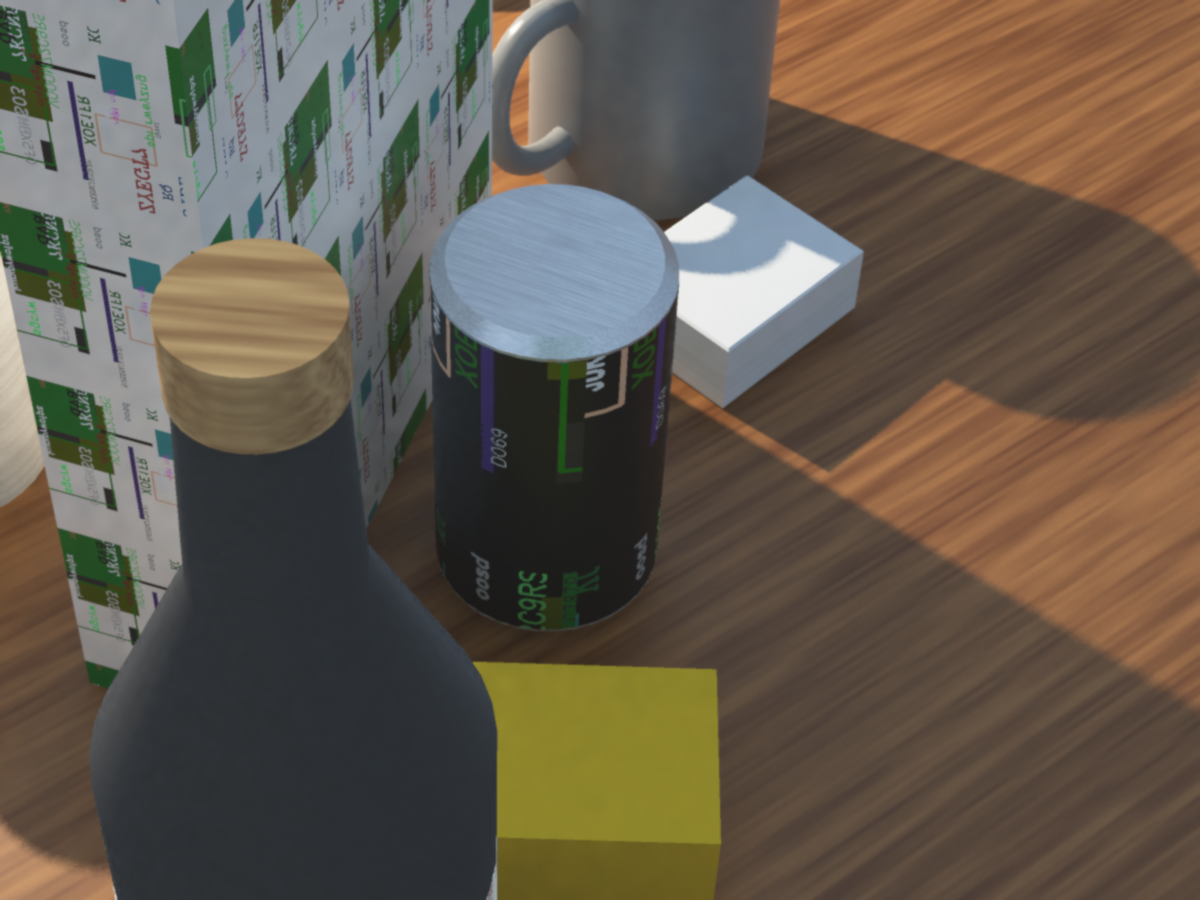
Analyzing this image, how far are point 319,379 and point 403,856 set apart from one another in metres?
0.107

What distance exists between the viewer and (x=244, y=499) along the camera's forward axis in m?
0.377

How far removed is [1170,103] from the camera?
0.874 meters

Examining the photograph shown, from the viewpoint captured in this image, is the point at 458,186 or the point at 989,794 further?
the point at 458,186

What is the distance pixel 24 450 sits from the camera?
72.4 centimetres

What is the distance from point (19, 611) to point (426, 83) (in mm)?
195

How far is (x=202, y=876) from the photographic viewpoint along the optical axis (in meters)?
0.425

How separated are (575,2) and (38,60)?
0.939 ft

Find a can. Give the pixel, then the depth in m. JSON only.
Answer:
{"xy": [550, 402], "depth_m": 0.626}

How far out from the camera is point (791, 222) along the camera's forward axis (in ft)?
2.574

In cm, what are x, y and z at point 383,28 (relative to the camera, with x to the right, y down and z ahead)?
(-5.6, -10.8, 61.9)

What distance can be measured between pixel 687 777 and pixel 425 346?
0.588 feet

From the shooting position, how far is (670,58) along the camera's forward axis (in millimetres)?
771

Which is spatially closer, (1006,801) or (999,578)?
(1006,801)

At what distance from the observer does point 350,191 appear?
2.059 feet

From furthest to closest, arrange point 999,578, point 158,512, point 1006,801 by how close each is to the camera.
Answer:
point 999,578 → point 1006,801 → point 158,512

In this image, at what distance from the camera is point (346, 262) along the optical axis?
0.640 m

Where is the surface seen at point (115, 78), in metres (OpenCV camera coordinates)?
(-0.102, -0.078, 0.506)
